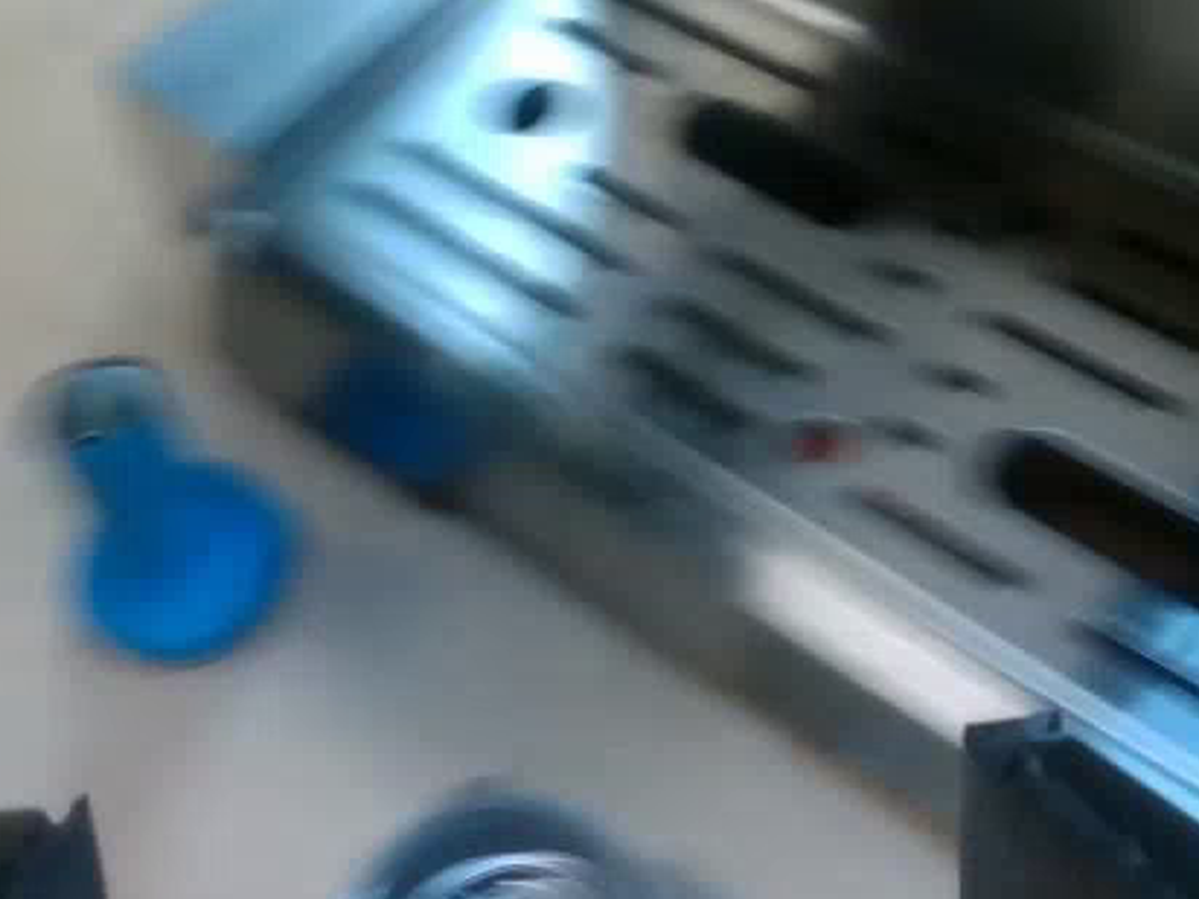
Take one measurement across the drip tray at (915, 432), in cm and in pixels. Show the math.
True size ~ 13.2 cm
Edge pixels: (731, 682), (1053, 150)
Size in pixels = sqrt((1053 - 731)**2 + (682 - 150)**2) = 622 px
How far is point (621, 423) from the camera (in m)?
0.35
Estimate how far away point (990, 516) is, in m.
0.33
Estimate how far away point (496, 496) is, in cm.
37.4
